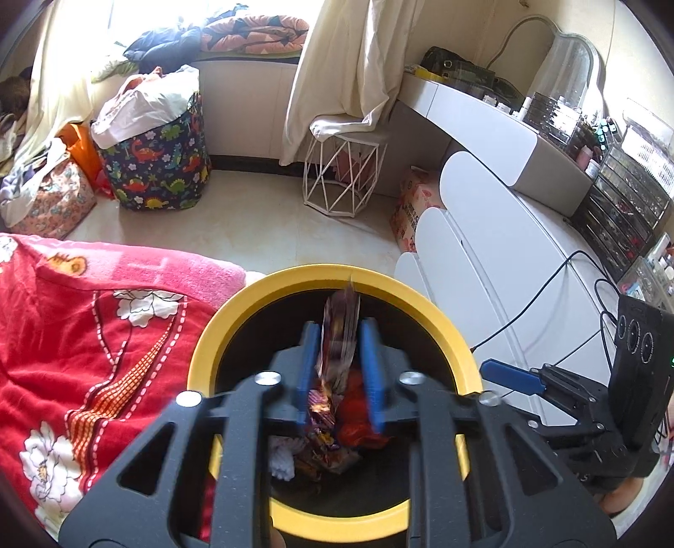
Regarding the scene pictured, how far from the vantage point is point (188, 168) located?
0.93 meters

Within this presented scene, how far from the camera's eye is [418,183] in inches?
41.38

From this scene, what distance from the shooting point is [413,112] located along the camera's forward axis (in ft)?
3.57

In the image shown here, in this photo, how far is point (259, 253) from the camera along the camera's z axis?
0.99m

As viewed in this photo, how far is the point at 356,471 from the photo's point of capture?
302mm

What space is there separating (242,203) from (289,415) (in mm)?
1232

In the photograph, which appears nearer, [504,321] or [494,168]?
[504,321]

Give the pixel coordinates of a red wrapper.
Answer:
(357, 400)

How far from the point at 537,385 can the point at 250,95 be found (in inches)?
55.46

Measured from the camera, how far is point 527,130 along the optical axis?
36.2 centimetres

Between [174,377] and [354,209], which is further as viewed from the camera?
[354,209]

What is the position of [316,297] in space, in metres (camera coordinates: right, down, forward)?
(-0.022, 0.032, 0.284)

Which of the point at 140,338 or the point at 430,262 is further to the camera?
the point at 430,262

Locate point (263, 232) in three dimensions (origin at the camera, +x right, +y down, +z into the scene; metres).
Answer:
(-0.308, -0.152, 1.072)

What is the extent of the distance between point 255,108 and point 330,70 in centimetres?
43.1

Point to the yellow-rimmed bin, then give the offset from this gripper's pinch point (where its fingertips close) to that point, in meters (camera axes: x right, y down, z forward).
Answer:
(295, 276), offset (-0.043, -0.027, 0.138)

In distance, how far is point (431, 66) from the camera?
0.89 meters

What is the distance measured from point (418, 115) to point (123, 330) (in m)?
1.39

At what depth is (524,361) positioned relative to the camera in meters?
0.37
